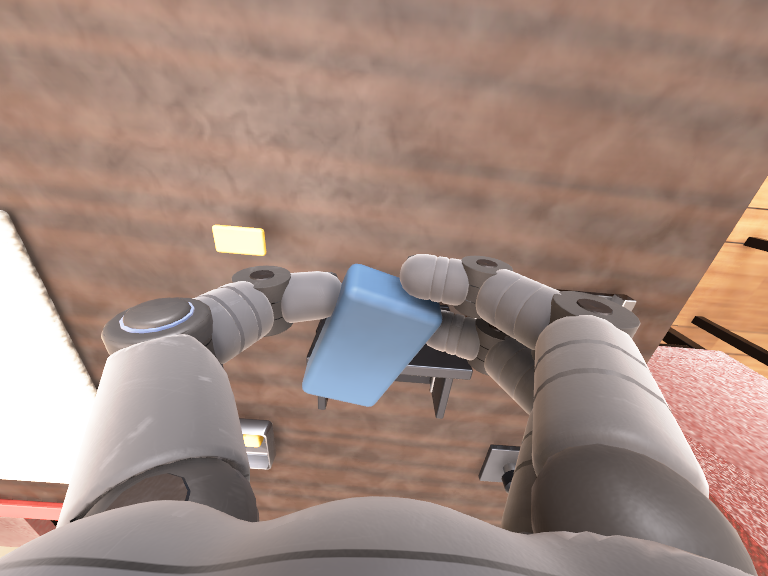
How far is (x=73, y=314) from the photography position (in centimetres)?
37.4

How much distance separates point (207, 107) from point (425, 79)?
20.8cm

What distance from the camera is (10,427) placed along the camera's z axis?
17.92 inches

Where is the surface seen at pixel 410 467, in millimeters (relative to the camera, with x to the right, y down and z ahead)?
(48, 326, 506)

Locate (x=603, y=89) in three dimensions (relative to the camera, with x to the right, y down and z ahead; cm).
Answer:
(20.0, -18.1, 25.5)

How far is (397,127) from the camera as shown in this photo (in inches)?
10.67

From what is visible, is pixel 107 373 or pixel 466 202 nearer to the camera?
pixel 107 373

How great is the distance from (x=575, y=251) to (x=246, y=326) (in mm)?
354

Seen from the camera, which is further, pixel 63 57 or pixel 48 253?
pixel 48 253

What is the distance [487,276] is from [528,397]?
0.048m

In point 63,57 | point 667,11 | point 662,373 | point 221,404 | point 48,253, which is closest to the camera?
point 221,404

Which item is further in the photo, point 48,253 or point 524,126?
point 48,253

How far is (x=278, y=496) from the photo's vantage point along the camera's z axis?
55.5cm

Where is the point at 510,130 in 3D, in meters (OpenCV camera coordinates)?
(0.123, -0.153, 0.270)

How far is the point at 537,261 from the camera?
0.329 m

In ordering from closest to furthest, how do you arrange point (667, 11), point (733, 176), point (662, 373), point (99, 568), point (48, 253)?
point (99, 568) → point (667, 11) → point (733, 176) → point (48, 253) → point (662, 373)

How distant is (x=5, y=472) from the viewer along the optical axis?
0.511 meters

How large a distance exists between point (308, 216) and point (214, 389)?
0.267 metres

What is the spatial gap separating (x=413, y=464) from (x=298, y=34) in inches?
24.03

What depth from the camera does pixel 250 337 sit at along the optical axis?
0.106 metres

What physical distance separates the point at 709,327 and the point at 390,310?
1740 mm

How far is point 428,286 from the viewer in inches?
4.66

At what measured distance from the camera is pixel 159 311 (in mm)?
83
